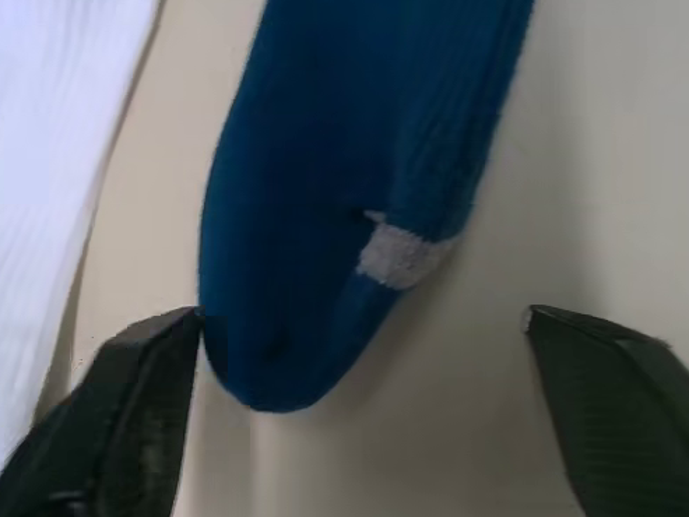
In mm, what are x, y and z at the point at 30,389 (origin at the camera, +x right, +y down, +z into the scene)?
(-73, 30, 123)

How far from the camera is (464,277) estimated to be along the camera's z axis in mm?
100

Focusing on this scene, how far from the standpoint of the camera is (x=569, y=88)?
102 millimetres

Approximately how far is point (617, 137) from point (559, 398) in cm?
4.7

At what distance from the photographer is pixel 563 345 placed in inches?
3.50

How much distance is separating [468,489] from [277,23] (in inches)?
3.78

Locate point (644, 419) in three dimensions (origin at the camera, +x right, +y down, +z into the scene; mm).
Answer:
(37, 20, 68)

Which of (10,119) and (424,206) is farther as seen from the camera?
(10,119)

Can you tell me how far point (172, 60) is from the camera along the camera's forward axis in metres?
0.140

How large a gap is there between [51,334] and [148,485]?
0.078 meters

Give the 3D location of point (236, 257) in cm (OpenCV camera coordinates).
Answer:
(-2.0, 0.0, 10.3)

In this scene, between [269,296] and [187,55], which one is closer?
[269,296]

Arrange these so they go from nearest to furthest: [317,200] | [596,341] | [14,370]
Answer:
[596,341] → [317,200] → [14,370]

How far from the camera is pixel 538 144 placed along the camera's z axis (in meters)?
0.102

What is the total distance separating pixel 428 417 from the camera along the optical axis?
0.099 m

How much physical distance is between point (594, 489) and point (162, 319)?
69mm

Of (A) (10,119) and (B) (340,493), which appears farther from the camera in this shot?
(A) (10,119)

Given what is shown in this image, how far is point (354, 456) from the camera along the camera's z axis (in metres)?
0.102

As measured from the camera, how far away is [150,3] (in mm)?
147

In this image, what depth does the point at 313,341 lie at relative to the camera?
0.323ft

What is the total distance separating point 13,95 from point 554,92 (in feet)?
0.437

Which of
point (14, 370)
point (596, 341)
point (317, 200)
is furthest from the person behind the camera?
point (14, 370)

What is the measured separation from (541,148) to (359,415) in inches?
2.31
